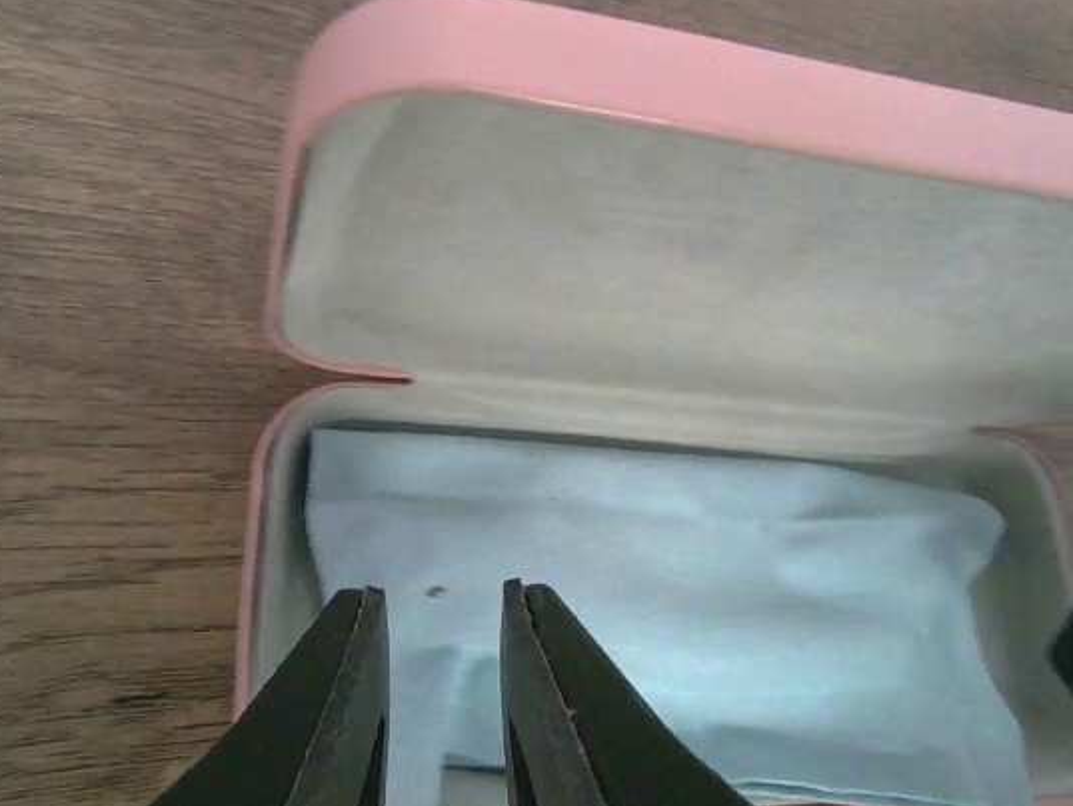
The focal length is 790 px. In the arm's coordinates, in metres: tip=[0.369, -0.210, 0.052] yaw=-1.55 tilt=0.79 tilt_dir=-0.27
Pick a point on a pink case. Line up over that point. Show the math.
Pink case: pixel (454, 45)
Going straight down, the gripper lands at: (394, 626)
Error right in the picture ~ -0.010 m, after correcting for the viewing angle (in raw pixels, the point is right of the landing spot)
Error up in the picture ~ 0.053 m
Picture right, in the arm's axes = (cos(yaw), sin(yaw)) = (cos(-1.55), sin(-1.55)) = (0.021, -1.000)
Picture up, in the arm's axes = (-sin(yaw), cos(yaw)) = (1.000, 0.021)
Move = error right * picture right + error up * picture up = -0.010 * (0.021, -1.000) + 0.053 * (1.000, 0.021) = (0.053, 0.011) m
New position = tip + move = (0.369, -0.210) + (0.053, 0.011) = (0.422, -0.199) m
Distance to move = sqrt(0.053**2 + 0.011**2) = 0.054 m
Lined up already (within 0.02 m)? 0.054 >= 0.02, so no
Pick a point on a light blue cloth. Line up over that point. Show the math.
Light blue cloth: pixel (782, 605)
Going straight down, the gripper lands at: (394, 626)
Error right in the picture ~ 0.072 m
Error up in the picture ~ 0.003 m
Picture right, in the arm's axes = (cos(yaw), sin(yaw)) = (cos(-1.55), sin(-1.55)) = (0.021, -1.000)
Picture up, in the arm's axes = (-sin(yaw), cos(yaw)) = (1.000, 0.021)
Move = error right * picture right + error up * picture up = 0.072 * (0.021, -1.000) + 0.003 * (1.000, 0.021) = (0.005, -0.072) m
New position = tip + move = (0.369, -0.210) + (0.005, -0.072) = (0.374, -0.282) m
Distance to move = sqrt(0.005**2 + (-0.072)**2) = 0.072 m
Lined up already (within 0.02 m)? 0.072 >= 0.02, so no
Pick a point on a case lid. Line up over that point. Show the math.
Case lid: pixel (534, 195)
Going straight down, the gripper lands at: (394, 626)
Error right in the picture ~ 0.007 m
Error up in the picture ~ 0.052 m
Picture right, in the arm's axes = (cos(yaw), sin(yaw)) = (cos(-1.55), sin(-1.55)) = (0.021, -1.000)
Picture up, in the arm's axes = (-sin(yaw), cos(yaw)) = (1.000, 0.021)
Move = error right * picture right + error up * picture up = 0.007 * (0.021, -1.000) + 0.052 * (1.000, 0.021) = (0.052, -0.006) m
New position = tip + move = (0.369, -0.210) + (0.052, -0.006) = (0.421, -0.216) m
Distance to move = sqrt(0.052**2 + (-0.006)**2) = 0.052 m
Lined up already (within 0.02 m)? 0.052 >= 0.02, so no
